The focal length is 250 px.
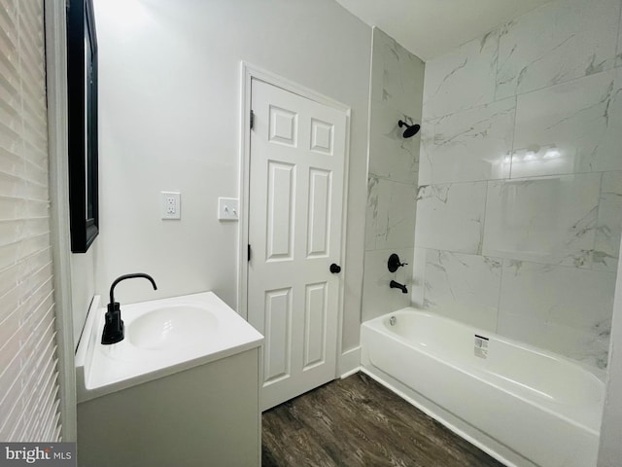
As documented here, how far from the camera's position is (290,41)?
151 centimetres

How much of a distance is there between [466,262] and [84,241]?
7.72ft

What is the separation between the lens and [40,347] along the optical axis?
0.45 meters

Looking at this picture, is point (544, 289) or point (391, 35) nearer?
point (544, 289)

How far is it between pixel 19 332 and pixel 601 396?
2.32 meters

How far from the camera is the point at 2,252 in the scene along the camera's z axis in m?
0.34

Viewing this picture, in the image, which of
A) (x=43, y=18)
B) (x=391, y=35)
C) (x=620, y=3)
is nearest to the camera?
(x=43, y=18)

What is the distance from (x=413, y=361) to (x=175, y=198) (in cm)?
177

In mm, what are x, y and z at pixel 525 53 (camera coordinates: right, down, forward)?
(1496, -1259, 1719)

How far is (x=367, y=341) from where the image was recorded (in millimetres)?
1988

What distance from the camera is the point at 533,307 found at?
5.62 ft

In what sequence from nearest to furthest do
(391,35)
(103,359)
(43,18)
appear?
(43,18), (103,359), (391,35)

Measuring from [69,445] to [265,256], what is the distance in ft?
3.63

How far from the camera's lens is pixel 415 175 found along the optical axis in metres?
2.31

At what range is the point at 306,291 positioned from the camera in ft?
5.63

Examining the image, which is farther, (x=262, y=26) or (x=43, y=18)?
(x=262, y=26)

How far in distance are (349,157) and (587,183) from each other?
146cm

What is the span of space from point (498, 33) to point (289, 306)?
8.24ft

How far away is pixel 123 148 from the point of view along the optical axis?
1.09 metres

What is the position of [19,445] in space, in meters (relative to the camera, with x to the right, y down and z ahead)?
(-0.41, 0.30, 0.35)

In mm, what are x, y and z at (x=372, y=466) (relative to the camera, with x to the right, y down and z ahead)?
(310, 1170, 1237)

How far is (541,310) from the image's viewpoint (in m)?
1.67

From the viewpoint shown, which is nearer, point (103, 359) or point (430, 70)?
point (103, 359)
